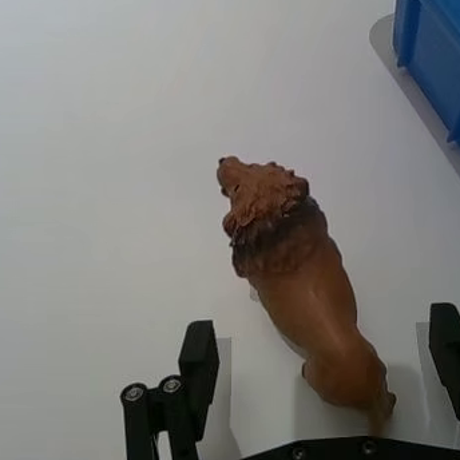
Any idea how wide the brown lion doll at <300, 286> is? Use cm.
~2.6 centimeters.
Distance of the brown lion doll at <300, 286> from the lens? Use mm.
~150 millimeters.
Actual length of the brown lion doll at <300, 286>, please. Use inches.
~2.9 inches.
